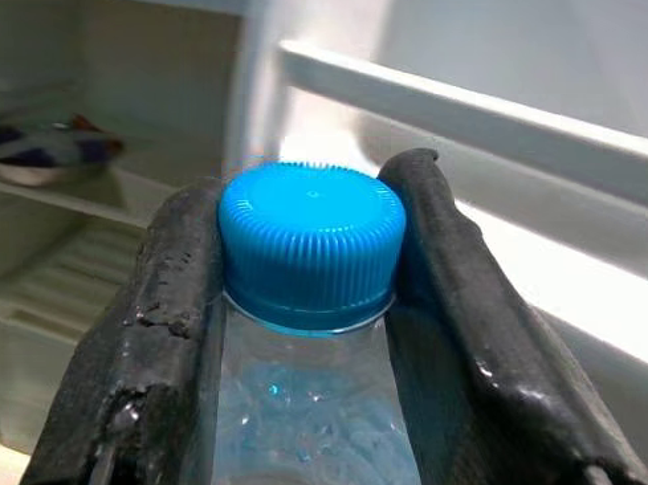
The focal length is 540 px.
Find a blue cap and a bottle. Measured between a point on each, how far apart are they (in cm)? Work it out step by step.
Blue cap: at (312, 233), depth ≈ 7.3 cm
Bottle: at (312, 437), depth ≈ 10.1 cm
Difference across the image ≈ 4.1 cm
Depth difference = 10.1 - 7.3 = 2.8 cm
Straight-line distance = sqrt(difference across the image^2 + depth difference^2) = sqrt(4.1^2 + 2.8^2) = 5.0 cm
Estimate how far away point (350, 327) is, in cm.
7.8
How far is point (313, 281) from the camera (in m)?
0.073
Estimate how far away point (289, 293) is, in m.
0.075
